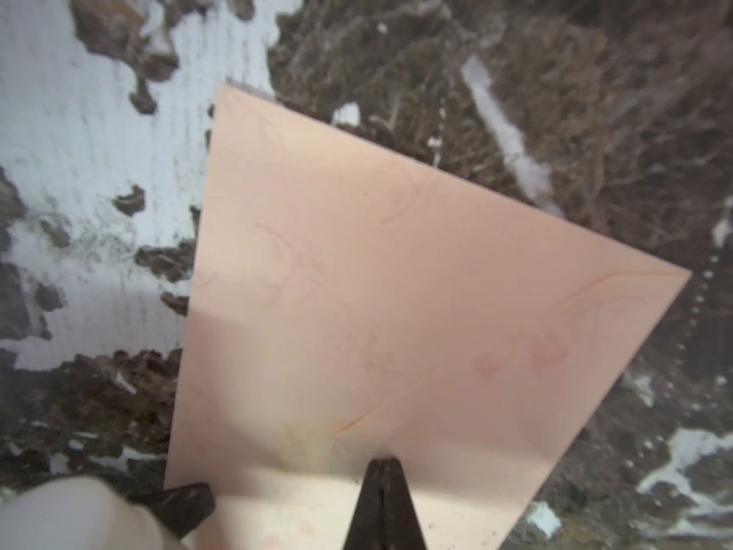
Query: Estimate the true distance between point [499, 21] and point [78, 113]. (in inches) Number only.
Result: 3.8
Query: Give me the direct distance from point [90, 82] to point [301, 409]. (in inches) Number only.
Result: 3.6
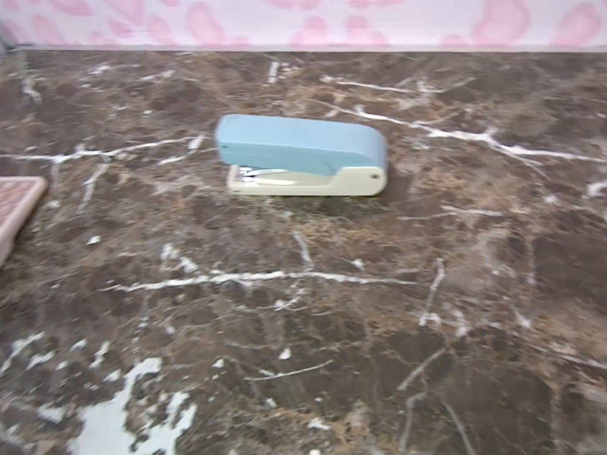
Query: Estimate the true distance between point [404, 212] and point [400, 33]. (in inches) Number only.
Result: 10.0
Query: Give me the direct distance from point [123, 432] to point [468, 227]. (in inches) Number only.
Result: 12.0
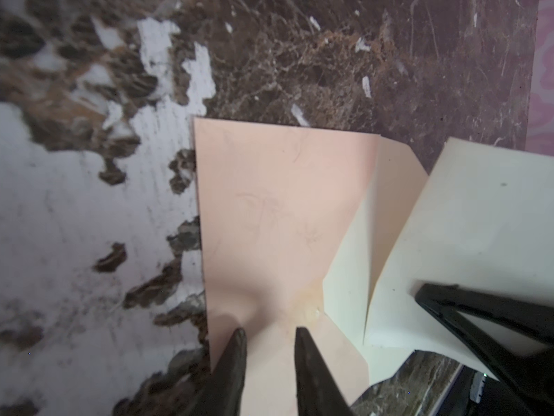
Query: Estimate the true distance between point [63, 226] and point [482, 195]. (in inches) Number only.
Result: 6.0
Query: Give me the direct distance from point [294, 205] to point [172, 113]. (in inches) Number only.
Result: 2.4
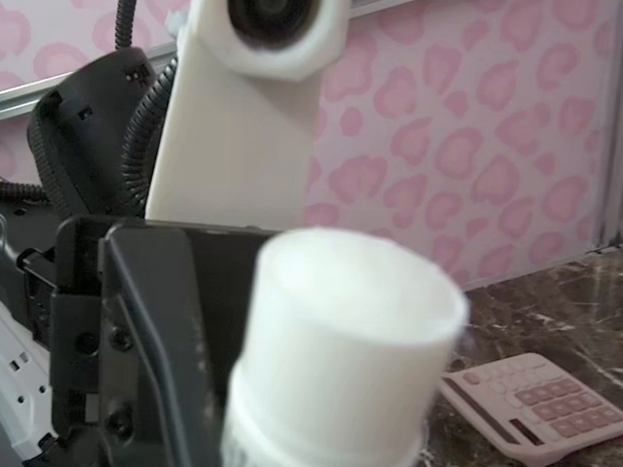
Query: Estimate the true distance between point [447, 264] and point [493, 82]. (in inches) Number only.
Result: 10.2
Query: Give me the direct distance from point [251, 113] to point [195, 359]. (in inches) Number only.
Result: 3.0
